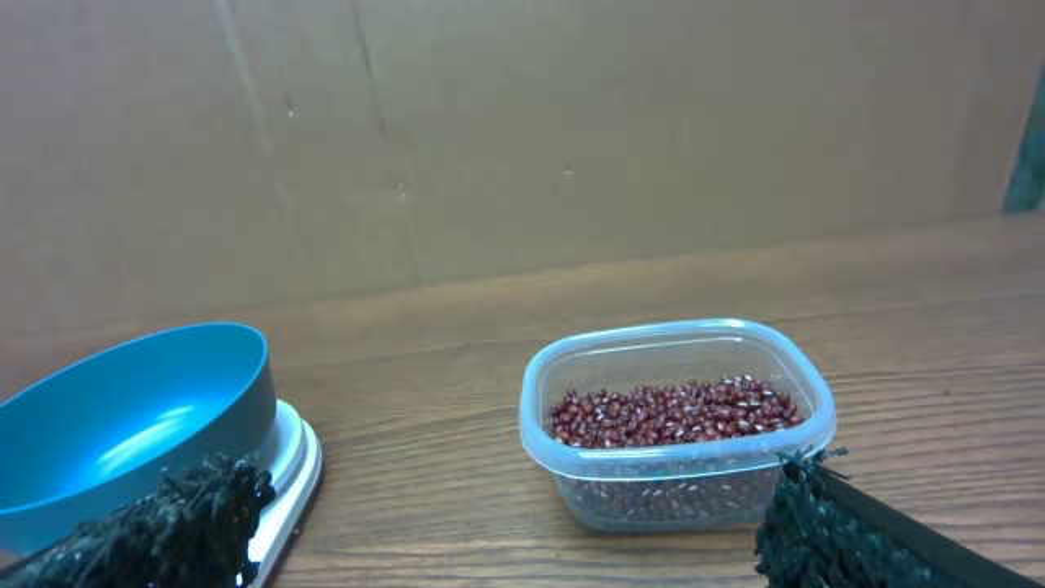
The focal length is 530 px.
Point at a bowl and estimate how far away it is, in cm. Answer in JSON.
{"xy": [683, 487], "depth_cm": 25.9}
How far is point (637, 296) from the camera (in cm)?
54.2
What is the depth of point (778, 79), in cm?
53.9
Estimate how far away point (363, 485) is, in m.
0.359
